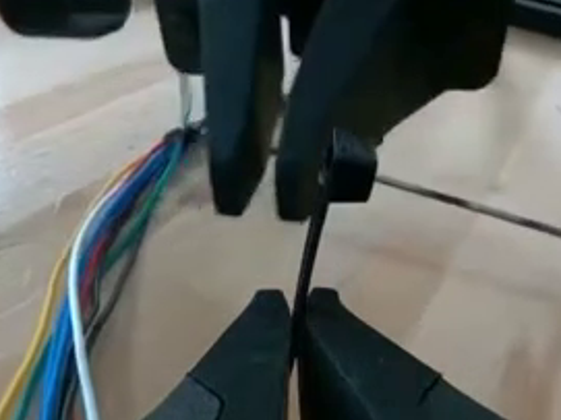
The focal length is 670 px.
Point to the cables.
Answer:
(98, 294)

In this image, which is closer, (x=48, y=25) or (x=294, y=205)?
(x=294, y=205)

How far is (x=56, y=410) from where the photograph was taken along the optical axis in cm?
16.2

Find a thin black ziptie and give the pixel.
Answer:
(311, 232)

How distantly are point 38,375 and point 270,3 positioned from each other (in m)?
0.115

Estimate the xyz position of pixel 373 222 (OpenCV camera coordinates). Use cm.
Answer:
(3.6, 0.5, 27.3)

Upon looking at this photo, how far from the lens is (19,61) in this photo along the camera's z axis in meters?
0.353

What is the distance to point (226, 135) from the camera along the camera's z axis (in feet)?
0.323

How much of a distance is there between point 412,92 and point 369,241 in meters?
0.130

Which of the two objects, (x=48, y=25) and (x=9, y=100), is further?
(x=9, y=100)

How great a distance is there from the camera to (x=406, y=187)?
307 millimetres

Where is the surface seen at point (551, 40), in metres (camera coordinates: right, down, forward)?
(0.228, -0.144, 0.589)

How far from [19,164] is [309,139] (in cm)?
19.9

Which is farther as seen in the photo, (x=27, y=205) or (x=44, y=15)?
(x=27, y=205)

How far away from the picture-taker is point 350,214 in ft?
0.907

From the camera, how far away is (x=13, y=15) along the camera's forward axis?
180 mm

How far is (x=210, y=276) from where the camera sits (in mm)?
224

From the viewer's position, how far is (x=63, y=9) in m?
0.186

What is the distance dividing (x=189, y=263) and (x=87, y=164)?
75 mm
